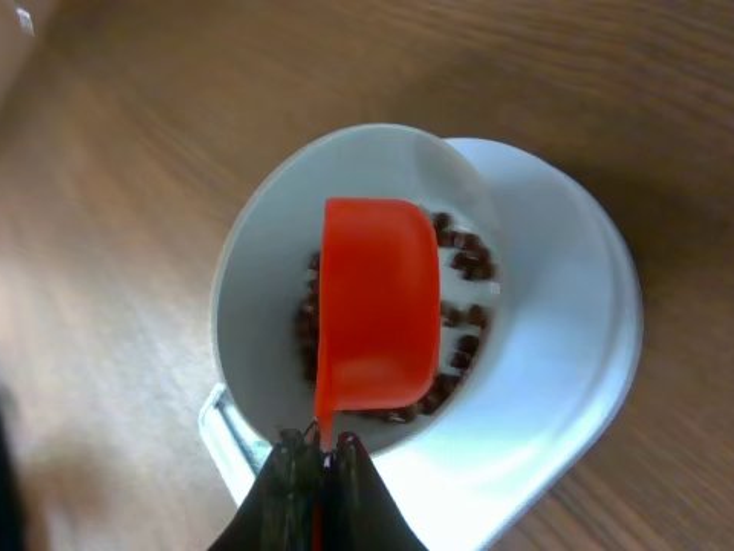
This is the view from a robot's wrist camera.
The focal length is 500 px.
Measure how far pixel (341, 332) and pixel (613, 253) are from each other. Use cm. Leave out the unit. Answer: 12.1
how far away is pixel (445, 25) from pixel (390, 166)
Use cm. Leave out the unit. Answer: 14.6
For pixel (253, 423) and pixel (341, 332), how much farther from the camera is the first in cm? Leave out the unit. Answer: 7.1
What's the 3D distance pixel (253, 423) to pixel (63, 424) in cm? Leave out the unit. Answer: 31.6
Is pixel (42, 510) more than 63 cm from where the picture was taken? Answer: Nope.
